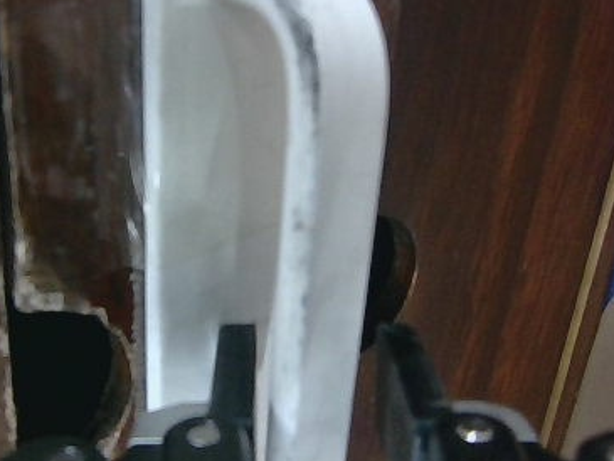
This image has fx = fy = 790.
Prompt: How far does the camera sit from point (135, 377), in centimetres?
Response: Roughly 14.8 cm from the viewpoint.

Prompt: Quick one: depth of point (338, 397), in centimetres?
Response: Its depth is about 13.2 cm.

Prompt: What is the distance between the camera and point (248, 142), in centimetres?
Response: Close to 12.9 cm.

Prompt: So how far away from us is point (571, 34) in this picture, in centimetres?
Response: Maybe 19.4 cm.

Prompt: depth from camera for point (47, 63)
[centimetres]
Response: Approximately 11.1 cm.

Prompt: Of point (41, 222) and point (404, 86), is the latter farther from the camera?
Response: yes

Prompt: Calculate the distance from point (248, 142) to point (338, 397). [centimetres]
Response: Somewhere around 4.5 cm.

